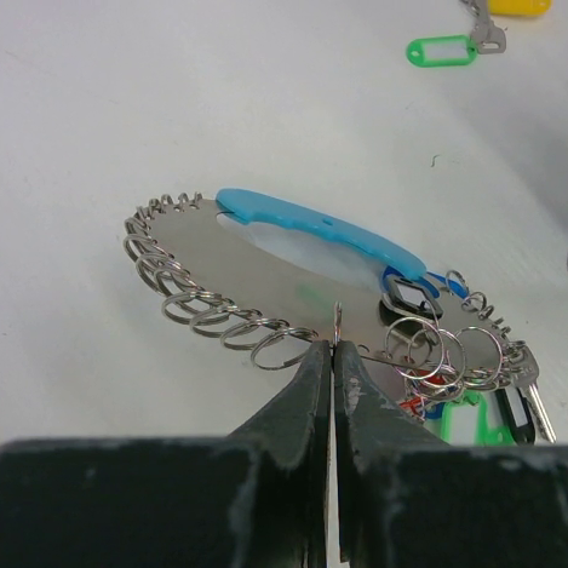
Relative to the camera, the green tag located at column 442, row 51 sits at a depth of 31.4 centimeters.
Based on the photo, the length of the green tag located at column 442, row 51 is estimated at 4.9 centimeters.
